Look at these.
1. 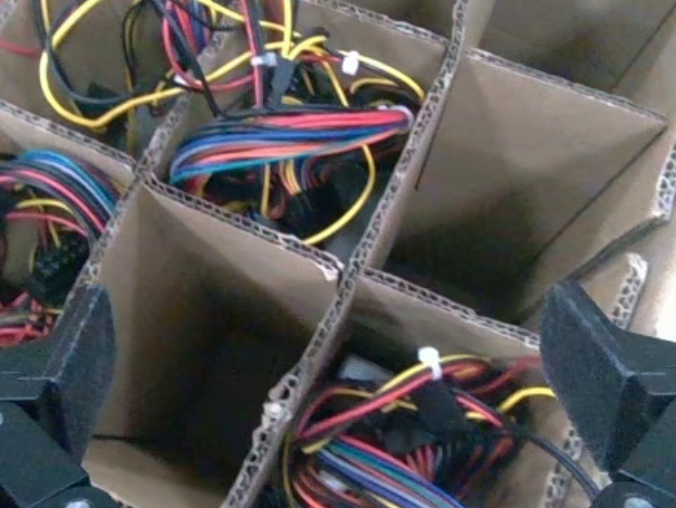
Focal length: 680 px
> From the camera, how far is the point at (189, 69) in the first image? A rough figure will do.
~0.24 metres
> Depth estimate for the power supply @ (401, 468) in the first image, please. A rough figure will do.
~0.20 metres
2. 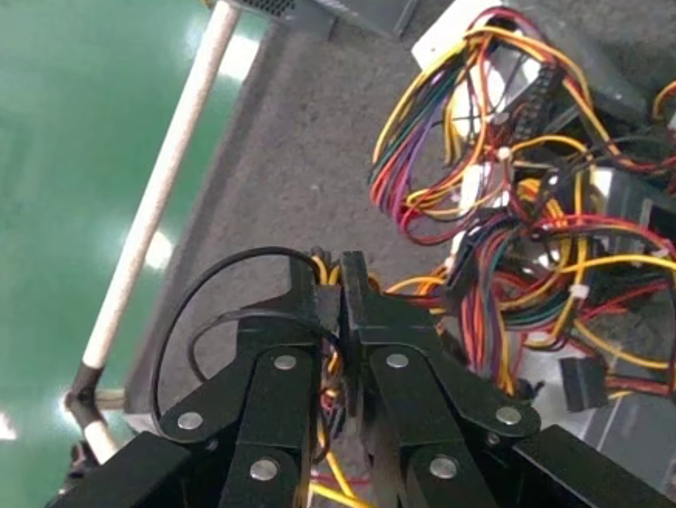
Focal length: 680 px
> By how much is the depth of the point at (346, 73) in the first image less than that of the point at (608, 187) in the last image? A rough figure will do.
0.10 metres
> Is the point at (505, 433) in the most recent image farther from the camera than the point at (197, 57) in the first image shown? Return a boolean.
False
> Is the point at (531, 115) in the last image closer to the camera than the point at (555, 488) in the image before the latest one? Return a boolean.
False
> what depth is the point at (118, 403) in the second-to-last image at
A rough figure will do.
~0.28 metres
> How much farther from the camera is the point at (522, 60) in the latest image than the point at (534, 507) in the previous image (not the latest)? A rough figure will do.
0.18 metres
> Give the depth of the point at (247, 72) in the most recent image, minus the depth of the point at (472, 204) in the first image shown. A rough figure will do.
0.47 metres
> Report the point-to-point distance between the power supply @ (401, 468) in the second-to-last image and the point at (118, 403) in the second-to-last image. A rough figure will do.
~0.14 metres
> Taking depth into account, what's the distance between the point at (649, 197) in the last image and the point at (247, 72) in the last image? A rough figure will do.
~0.57 metres
